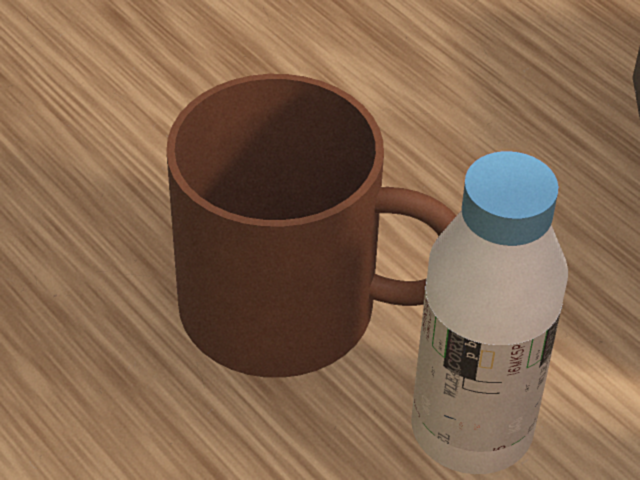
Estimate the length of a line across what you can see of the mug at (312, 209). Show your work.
Physical size ≈ 11.4 cm
Endpoints: (302, 76), (324, 366)
Size in pixels = √((324 - 302)² + (366 - 76)²) = 291 px
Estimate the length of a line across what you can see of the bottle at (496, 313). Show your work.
Physical size ≈ 4.6 cm
Endpoints: (424, 304), (558, 321)
Size in pixels = √((558 - 424)² + (321 - 304)²) = 135 px
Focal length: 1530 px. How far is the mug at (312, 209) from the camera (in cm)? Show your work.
Depth = focal length · physical size / size in pixels = 1530 · 11.4 / 291 = 59.9 cm
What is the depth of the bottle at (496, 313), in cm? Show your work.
Depth = focal length · physical size / size in pixels = 1530 · 4.6 / 135 = 52.1 cm
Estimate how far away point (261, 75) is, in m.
0.588
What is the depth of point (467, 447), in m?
0.560
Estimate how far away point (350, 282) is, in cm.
57.7
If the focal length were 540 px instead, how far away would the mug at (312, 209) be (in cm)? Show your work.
Depth = focal length · physical size / size in pixels = 540 · 11.4 / 291 = 21.2 cm
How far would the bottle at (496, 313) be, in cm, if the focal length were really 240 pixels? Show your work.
Depth = focal length · physical size / size in pixels = 240 · 4.6 / 135 = 8.2 cm
